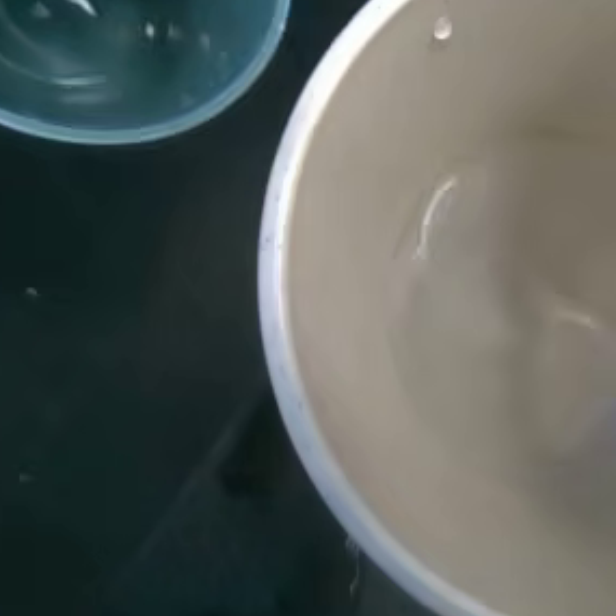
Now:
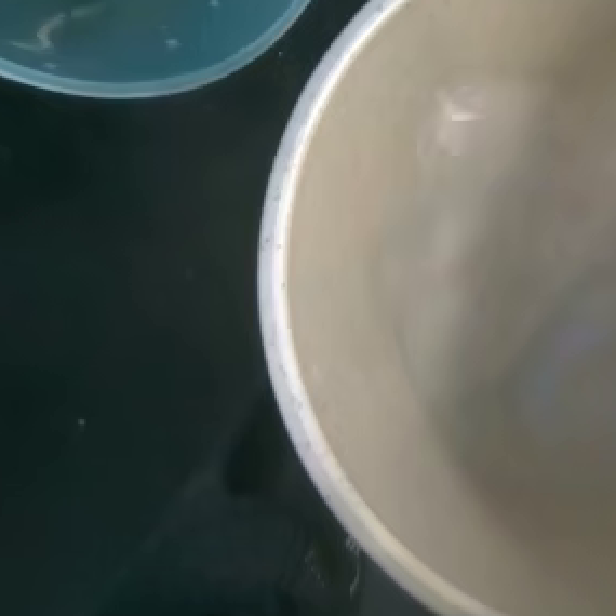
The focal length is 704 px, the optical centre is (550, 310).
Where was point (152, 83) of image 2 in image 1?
[162, 124]
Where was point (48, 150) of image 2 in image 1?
[151, 238]
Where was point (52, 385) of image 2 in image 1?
[185, 443]
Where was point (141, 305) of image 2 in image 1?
[248, 363]
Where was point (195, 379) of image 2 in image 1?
hidden
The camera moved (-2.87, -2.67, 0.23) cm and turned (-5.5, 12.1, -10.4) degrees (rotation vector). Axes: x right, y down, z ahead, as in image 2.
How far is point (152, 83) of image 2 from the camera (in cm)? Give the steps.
In image 1: (162, 124)
Lens distortion: small
Without the rotation = (162, 124) rotated by (5.5, -12.1, 10.4) degrees = (-24, -83)
Disparity in x = -24 − 152 = -176 px
Pixels from centre = -24 − 550 = -574 px
Depth = (focal length × move right − pixels from centre × move ahead) ÷ disparity = (704 × (-2.87) − (-574) × 0.23) ÷ (-176) = (-2020.48 − (-132.02)) ÷ (-176) = -1888.46 ÷ (-176) = 10.7 cm
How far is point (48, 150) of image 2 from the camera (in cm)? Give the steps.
In image 1: (151, 238)
Lens distortion: too large to triangulate
Depth ≈ 18.7 cm
